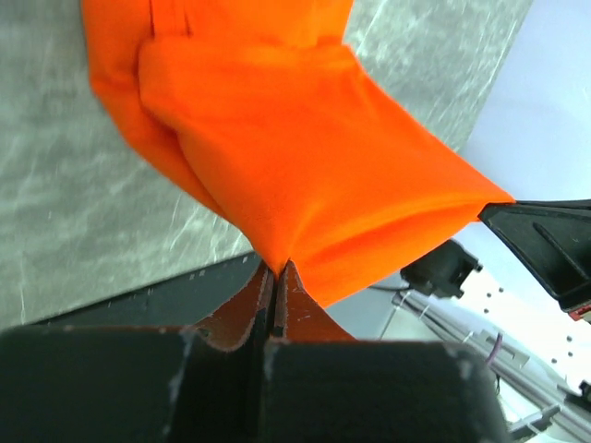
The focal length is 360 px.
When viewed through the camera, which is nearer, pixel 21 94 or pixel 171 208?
pixel 21 94

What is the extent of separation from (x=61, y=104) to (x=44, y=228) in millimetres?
77

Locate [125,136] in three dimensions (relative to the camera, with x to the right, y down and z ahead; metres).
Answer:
(-0.094, -0.049, 0.200)

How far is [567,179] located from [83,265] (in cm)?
76.1

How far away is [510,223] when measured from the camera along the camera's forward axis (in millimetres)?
253

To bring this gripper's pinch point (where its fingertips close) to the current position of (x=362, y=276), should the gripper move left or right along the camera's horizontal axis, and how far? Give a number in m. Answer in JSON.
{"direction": "right", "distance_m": 0.042}

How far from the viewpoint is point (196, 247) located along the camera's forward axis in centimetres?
32.0

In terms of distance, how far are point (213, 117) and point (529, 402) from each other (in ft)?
2.519

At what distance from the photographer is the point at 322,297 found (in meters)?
0.177

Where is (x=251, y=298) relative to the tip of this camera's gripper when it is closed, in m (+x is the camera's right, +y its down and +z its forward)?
(-0.006, 0.003, -0.050)

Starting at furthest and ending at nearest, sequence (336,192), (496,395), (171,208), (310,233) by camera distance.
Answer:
(171,208) → (336,192) → (310,233) → (496,395)

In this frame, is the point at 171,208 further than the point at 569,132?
No

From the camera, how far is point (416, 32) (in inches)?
15.68

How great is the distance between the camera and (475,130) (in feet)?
2.402

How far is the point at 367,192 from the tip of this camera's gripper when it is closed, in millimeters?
70

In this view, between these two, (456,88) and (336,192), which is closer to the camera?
(336,192)

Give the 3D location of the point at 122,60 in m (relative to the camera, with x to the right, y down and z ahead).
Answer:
(-0.092, -0.088, 0.192)

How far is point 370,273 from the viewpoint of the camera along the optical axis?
19.7 cm

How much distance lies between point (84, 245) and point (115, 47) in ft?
0.427

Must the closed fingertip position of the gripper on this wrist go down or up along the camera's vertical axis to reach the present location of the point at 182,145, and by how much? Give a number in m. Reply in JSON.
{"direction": "up", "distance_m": 0.060}

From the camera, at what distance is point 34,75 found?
178 mm

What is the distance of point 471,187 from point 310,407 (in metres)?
0.234

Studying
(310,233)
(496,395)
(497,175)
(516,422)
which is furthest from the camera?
(497,175)

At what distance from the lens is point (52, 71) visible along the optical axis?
18.2 cm

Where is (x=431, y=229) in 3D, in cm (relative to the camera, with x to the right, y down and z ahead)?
(8.5, 0.3, 22.4)

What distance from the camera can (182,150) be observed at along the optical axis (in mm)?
207

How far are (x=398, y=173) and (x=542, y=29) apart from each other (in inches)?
24.92
